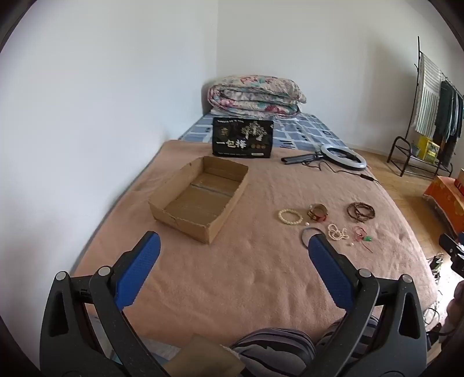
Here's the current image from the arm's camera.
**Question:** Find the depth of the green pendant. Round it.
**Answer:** 37 cm

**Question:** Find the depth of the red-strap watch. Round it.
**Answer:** 45 cm

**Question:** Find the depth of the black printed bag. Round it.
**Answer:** 66 cm

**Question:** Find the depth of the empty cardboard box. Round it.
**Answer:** 48 cm

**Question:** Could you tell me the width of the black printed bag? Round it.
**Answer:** 15 cm

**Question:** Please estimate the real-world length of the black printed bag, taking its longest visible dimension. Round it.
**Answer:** 23 cm

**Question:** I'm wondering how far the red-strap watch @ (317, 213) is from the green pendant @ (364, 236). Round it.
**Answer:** 16 cm

